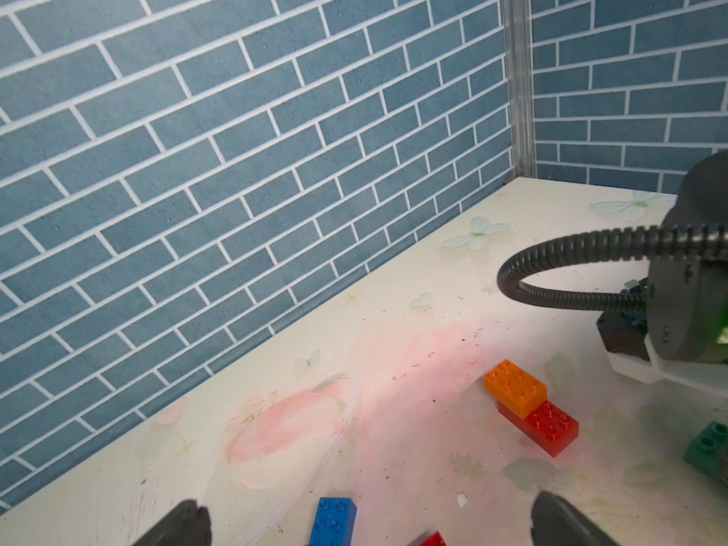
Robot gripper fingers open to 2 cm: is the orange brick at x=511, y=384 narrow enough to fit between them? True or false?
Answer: false
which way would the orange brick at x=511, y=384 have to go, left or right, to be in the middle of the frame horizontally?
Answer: left
